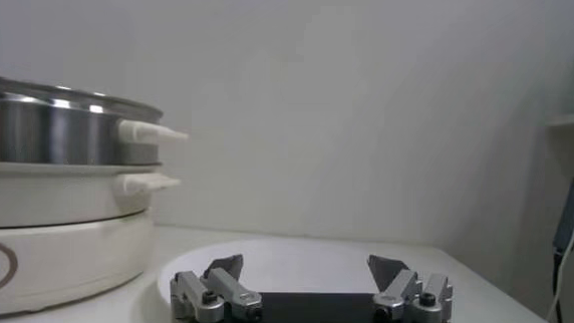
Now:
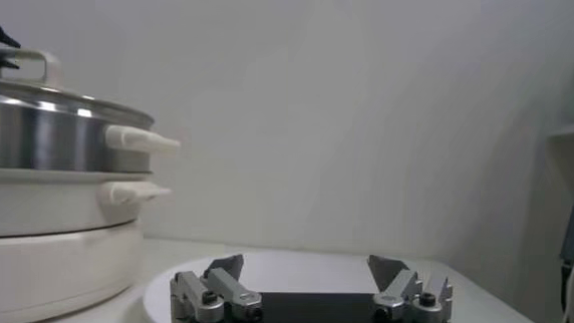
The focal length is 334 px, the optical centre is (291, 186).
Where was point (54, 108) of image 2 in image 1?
[68, 106]
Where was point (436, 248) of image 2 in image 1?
[434, 235]
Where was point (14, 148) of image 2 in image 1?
[32, 144]
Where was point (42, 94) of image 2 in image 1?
[57, 92]
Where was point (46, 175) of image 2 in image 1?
[64, 169]
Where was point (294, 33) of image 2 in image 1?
[297, 23]
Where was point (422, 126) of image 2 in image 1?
[423, 116]
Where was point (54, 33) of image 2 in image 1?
[59, 23]
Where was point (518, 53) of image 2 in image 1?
[520, 43]
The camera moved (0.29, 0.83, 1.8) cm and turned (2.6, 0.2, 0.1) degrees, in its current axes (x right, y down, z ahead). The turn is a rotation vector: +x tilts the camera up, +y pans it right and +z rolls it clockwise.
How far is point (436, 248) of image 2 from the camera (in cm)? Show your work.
Match in image 1: (434, 235)
Lens distortion: small
Without the rotation = (434, 235) rotated by (-2.6, -0.2, -0.1) degrees = (434, 250)
Disparity in x = 434 − 436 = -2 px, too small to triangulate
Estimated depth ≈ 71.4 cm
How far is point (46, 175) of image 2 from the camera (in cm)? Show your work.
Match in image 1: (64, 169)
Lens distortion: small
Without the rotation = (64, 169) rotated by (-2.6, -0.2, -0.1) degrees = (63, 185)
Disparity in x = 63 − 46 = 17 px
Pixels from centre = 63 − 291 = -228 px
Depth = (focal length × move right − pixels from centre × move ahead) / disparity = (334 × 0.29 − (-228) × 1.8) / 17 = (96.86 − (-410.4)) / 17 = 507.26 / 17 = 29.8 cm
